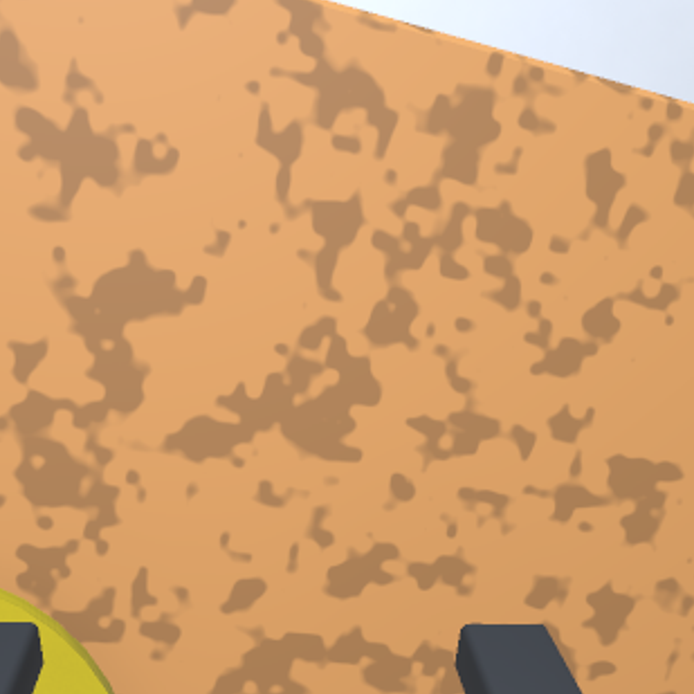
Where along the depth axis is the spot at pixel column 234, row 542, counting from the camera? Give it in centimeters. I'd say 13.4 centimetres.
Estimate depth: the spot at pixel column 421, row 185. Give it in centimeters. Maybe 14.0 centimetres.
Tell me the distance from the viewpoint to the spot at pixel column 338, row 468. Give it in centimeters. Approximately 13.9 centimetres.
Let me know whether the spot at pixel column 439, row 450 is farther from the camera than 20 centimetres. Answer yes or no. No.
